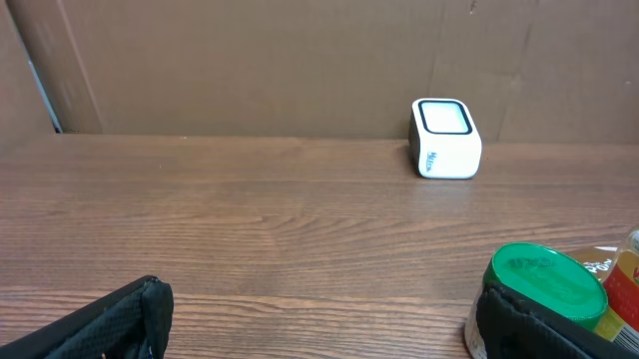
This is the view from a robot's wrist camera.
[request] Measure how far the scanner seen at (445,139) is from the gripper's fingertips. No need to be exact.
[reply] About 0.43 meters.
[request] How far in front of the tool tip does the jar seen at (548,282) sit along the gripper's pointing direction, ignoring sideways offset? No need to be exact.
[reply] About 0.09 meters.
[request] How far across, left or right, is the jar seen at (548,282) from the jaws? No need to be exact.
[reply] 0.15 meters right.
